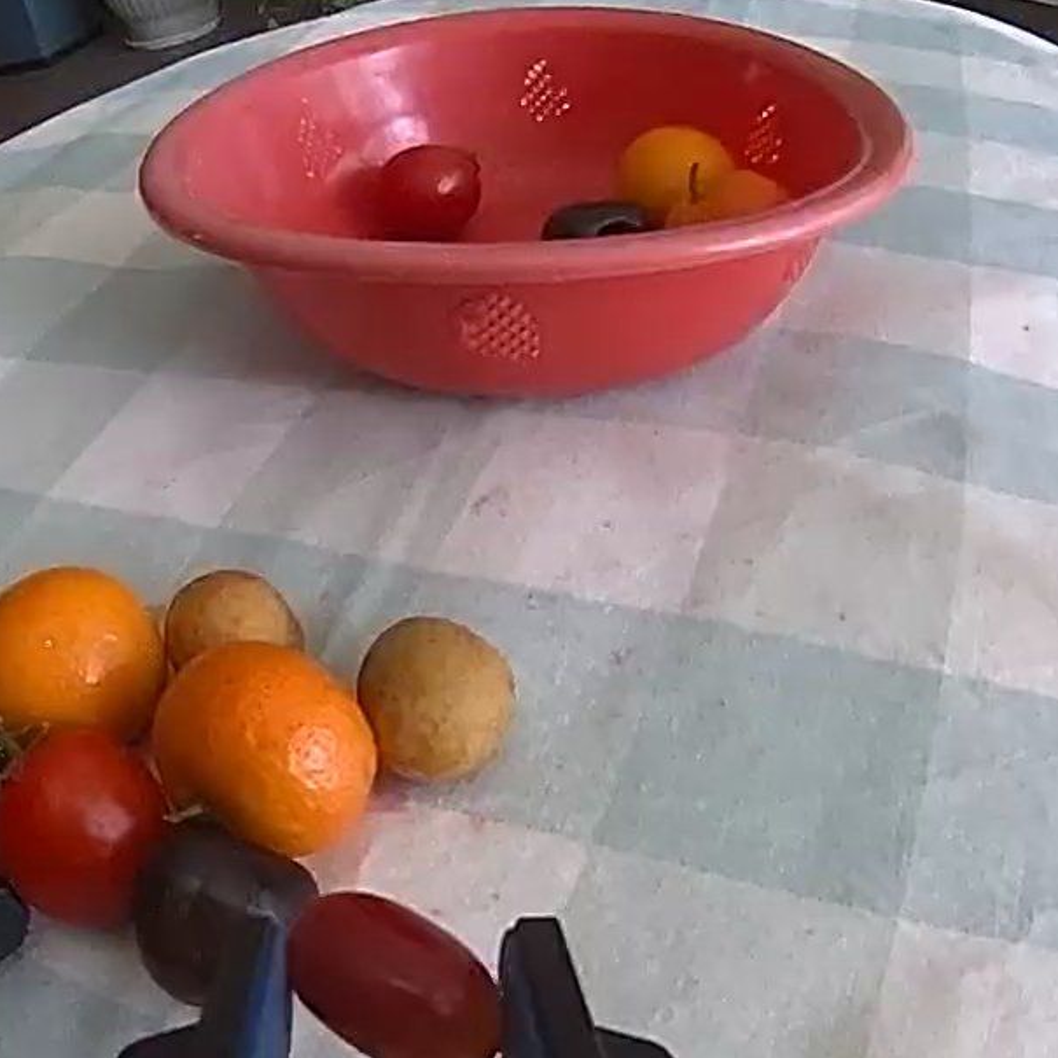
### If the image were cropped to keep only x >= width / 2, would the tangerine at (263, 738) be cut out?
yes

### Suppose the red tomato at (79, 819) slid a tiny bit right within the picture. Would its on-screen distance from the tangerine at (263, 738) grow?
no

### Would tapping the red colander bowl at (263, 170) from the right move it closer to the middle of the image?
no

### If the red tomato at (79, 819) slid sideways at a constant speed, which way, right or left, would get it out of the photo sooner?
left

